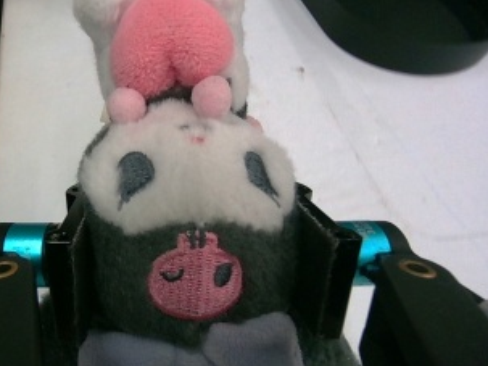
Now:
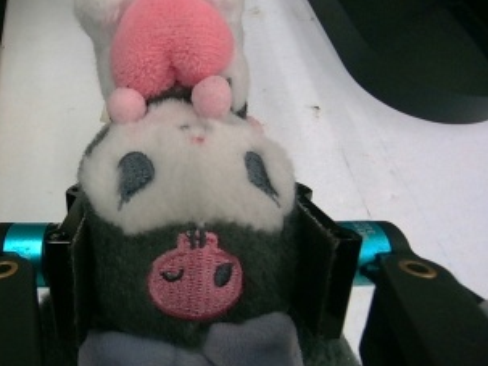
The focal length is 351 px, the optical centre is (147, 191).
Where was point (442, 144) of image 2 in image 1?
[421, 93]
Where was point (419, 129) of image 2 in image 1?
[399, 82]
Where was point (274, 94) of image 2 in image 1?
[260, 60]
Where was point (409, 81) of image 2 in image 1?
[385, 36]
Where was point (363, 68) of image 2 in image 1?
[341, 31]
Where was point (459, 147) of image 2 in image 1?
[438, 95]
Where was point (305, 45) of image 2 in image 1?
[286, 18]
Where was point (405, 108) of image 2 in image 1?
[383, 64]
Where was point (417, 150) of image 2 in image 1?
[399, 100]
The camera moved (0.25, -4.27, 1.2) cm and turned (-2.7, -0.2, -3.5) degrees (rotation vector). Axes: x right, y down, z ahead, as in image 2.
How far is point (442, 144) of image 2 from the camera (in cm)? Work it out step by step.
Same point in image 1: (421, 93)
Lens distortion: small
Without the rotation = (421, 93) rotated by (2.7, 0.2, 3.5) degrees = (433, 92)
Shift in y = 92 - 144 = -52 px
Pixels from centre = 92 - 191 = -99 px
Depth = (focal length * move down - pixels from centre * move ahead) / shift = (351 * (-4.27) - (-99) * 1.2) / (-52) = (-1498.77 - (-118.8)) / (-52) = -1379.97 / (-52) = 26.5 cm
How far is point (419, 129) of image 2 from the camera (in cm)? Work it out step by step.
Same point in image 1: (399, 82)
Lens distortion: small
Without the rotation = (399, 82) rotated by (2.7, 0.2, 3.5) degrees = (411, 79)
Shift in y = 79 - 129 = -50 px
Pixels from centre = 79 - 191 = -112 px
Depth = (focal length * move down - pixels from centre * move ahead) / shift = (351 * (-4.27) - (-112) * 1.2) / (-50) = (-1498.77 - (-134.4)) / (-50) = -1364.37 / (-50) = 27.3 cm
